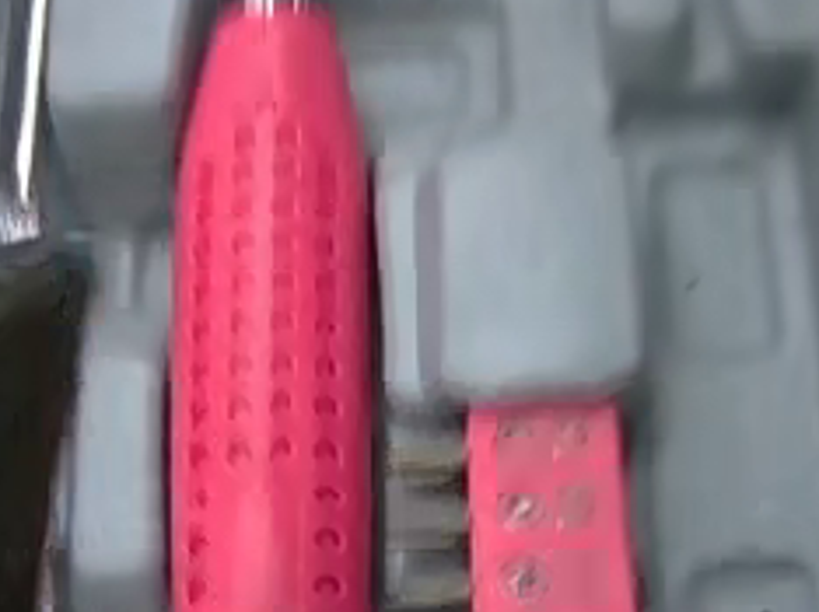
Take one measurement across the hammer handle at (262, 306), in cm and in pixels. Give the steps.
Physical size ~ 2.3 cm
Opposite edges: (173, 306), (379, 306)
Apparent size = 379 - 173 = 206 px
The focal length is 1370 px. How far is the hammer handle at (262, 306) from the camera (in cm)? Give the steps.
Distance from the camera = focal length * physical size / apparent size = 1370 * 2.3 / 206 = 15.3 cm
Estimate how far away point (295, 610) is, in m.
0.137
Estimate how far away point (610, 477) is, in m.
0.142
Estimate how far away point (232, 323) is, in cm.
14.8
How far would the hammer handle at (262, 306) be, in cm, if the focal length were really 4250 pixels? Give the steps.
Distance from the camera = focal length * physical size / apparent size = 4250 * 2.3 / 206 = 47.5 cm
